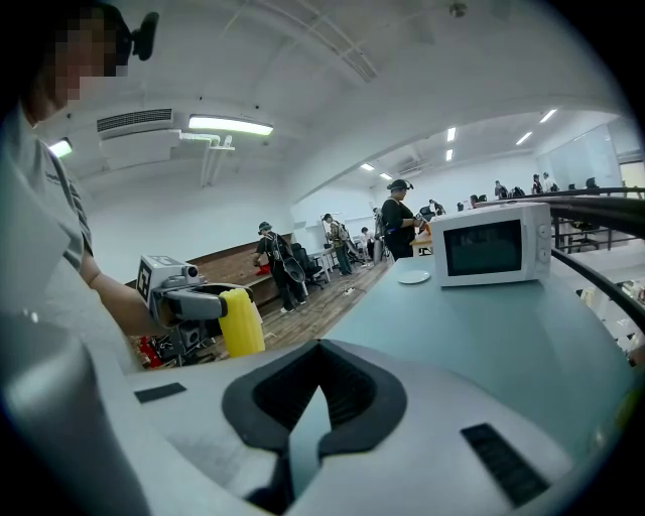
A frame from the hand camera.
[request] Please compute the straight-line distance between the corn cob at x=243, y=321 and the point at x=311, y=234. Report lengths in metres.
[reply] 4.18
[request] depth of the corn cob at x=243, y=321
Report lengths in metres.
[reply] 0.17
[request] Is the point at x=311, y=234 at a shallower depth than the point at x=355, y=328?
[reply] No
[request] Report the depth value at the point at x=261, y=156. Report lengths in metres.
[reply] 2.81
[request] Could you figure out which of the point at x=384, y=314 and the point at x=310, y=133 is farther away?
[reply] point at x=310, y=133
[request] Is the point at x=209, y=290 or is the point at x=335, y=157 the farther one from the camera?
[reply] point at x=335, y=157
